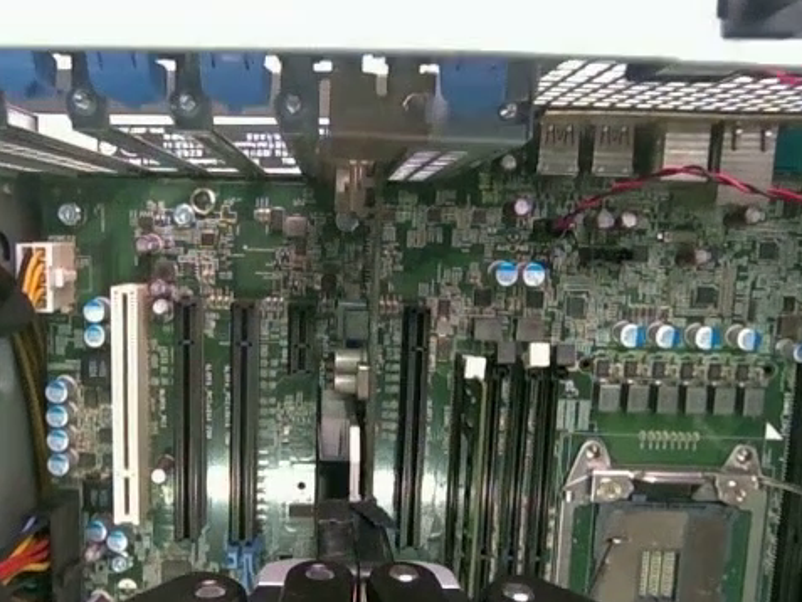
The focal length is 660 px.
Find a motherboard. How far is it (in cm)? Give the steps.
Location: (542, 355)
Endpoints: (49, 358), (793, 402)
Apparent size = √((793 - 49)² + (402 - 358)²) = 745 px
Actual size ≈ 27.4 cm
Depth = focal length × actual size / apparent size = 660 × 27.4 / 745 = 24.3 cm
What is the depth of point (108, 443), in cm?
24.7
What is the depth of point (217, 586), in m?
0.100
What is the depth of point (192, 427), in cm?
24.4
